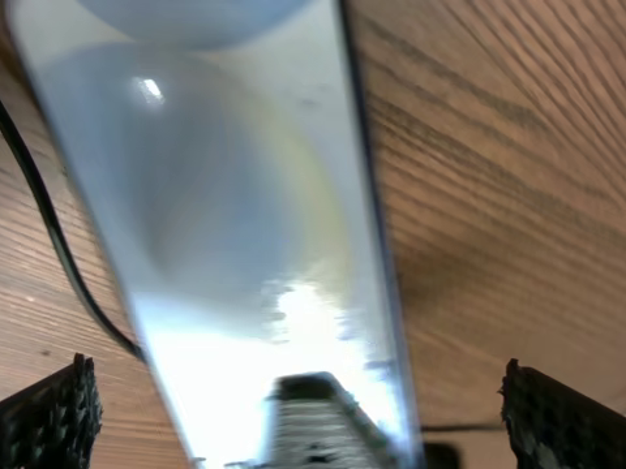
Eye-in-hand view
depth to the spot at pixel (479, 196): 8.0 in
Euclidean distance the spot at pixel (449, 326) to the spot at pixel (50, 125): 9.3 in
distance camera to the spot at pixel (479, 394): 13.1 in
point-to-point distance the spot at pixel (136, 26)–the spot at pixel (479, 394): 13.1 in
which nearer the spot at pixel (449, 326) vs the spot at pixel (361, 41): the spot at pixel (361, 41)
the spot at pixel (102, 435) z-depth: 11.1 in
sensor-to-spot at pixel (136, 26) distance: 5.2 in
